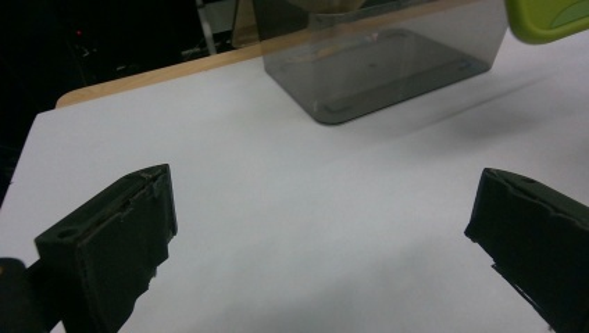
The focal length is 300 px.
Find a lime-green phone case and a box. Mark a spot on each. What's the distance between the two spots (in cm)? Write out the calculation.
Lime-green phone case: pixel (545, 20), depth ≈ 15.5 cm
Box: pixel (359, 54), depth ≈ 24.6 cm
Gap in the image plane ≈ 7.8 cm
Depth gap = 24.6 - 15.5 = 9.1 cm
Distance = √(gap in the image plane² + depth gap²) = √(7.8² + 9.1²) = 12.0 cm
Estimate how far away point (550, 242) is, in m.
0.065
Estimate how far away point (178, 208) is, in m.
0.226
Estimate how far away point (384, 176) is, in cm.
23.2
